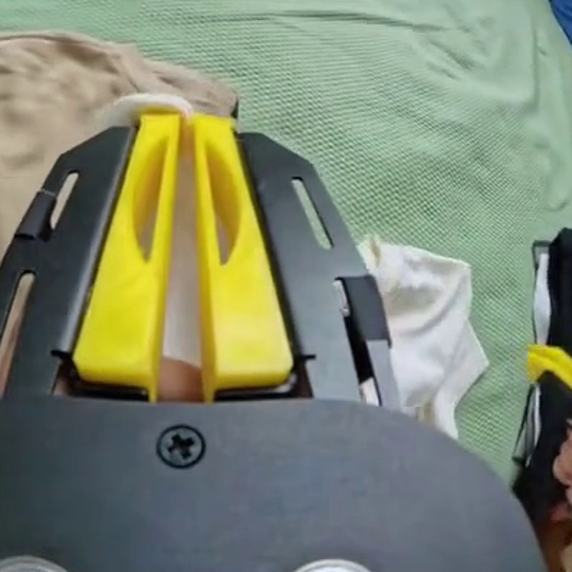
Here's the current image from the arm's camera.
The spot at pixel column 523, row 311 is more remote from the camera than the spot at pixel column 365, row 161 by 14.3 cm.
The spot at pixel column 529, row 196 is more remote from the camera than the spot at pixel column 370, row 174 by 21.6 cm.
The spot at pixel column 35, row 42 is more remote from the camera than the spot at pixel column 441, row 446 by 14.6 cm.
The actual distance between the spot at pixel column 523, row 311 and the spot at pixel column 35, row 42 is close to 78.5 cm.
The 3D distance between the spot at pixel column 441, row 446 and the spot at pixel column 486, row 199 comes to 71.5 cm.
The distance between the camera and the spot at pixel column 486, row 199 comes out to 67.9 cm.
